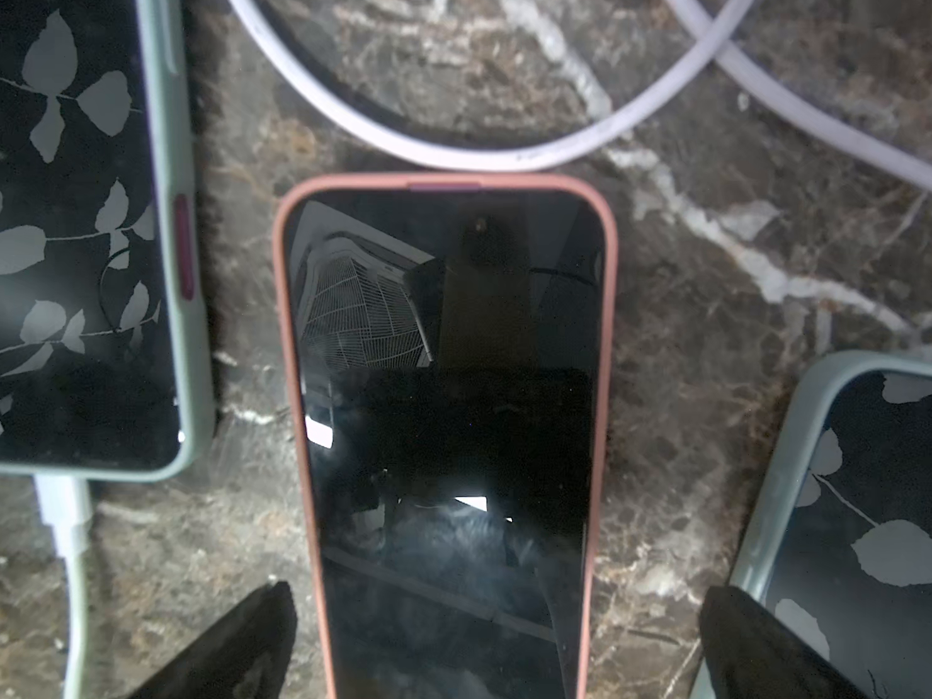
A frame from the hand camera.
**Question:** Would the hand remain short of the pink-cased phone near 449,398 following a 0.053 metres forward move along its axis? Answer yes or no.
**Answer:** No

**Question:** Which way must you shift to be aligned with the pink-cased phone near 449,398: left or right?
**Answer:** Left

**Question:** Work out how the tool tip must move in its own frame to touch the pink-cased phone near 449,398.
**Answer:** Left by 0.011 metres / up by 0.033 metres / forward by 0.026 metres

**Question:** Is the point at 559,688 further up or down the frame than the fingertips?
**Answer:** Down

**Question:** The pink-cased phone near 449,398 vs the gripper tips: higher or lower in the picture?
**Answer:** Higher

